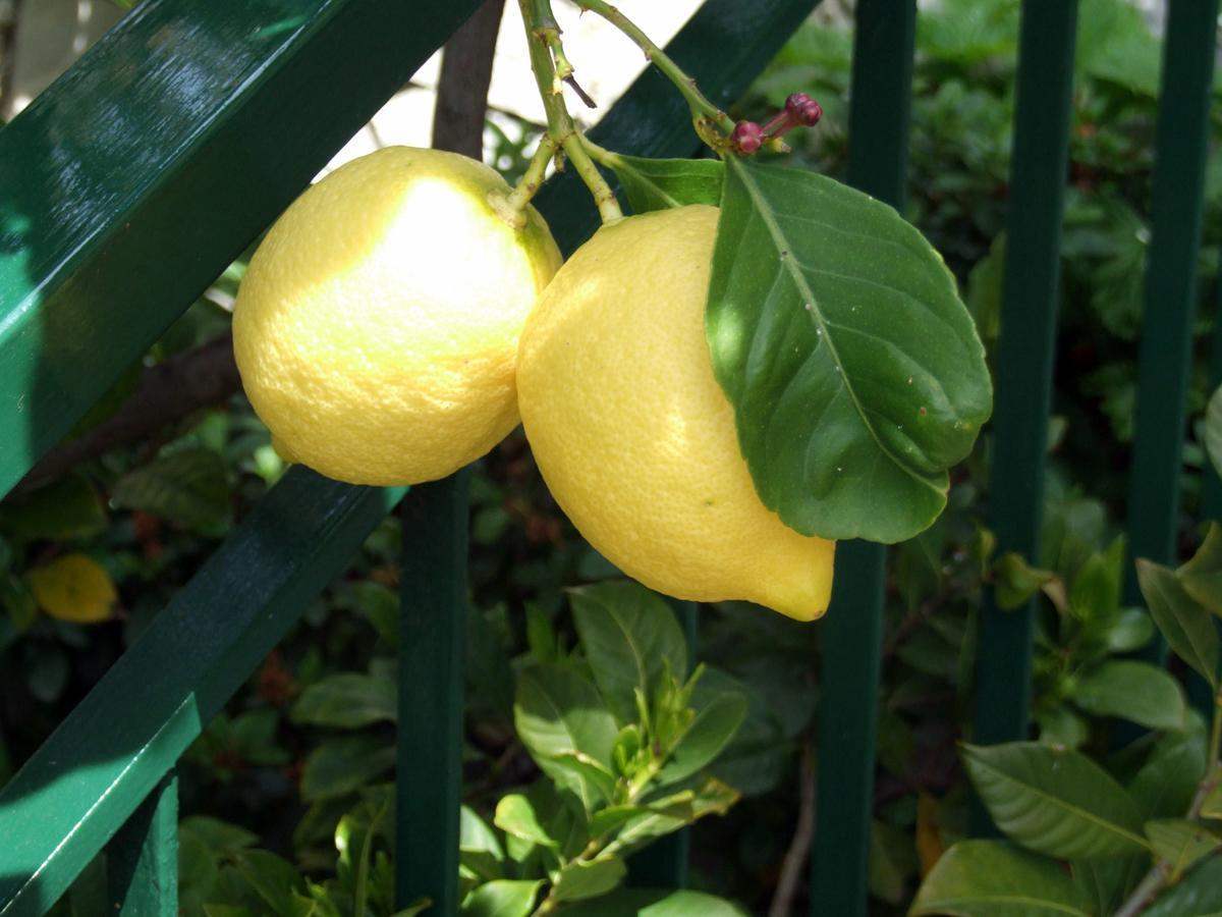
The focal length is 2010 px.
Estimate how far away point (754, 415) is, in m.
0.39
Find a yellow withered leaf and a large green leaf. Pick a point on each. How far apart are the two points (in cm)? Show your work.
Yellow withered leaf: pixel (73, 589), depth ≈ 80.2 cm
Large green leaf: pixel (838, 356), depth ≈ 39.8 cm
Offset in the image plane ≈ 26.9 cm
Depth offset = 80.2 − 39.8 = 40.4 cm
Distance = √(offset in the image plane² + depth offset²) = √(26.9² + 40.4²) = 48.5 cm
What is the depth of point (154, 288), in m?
0.40
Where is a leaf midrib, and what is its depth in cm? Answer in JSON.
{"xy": [815, 313], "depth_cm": 39.7}
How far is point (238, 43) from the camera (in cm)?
40.3
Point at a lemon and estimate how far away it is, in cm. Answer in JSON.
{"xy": [654, 422], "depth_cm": 39.2}
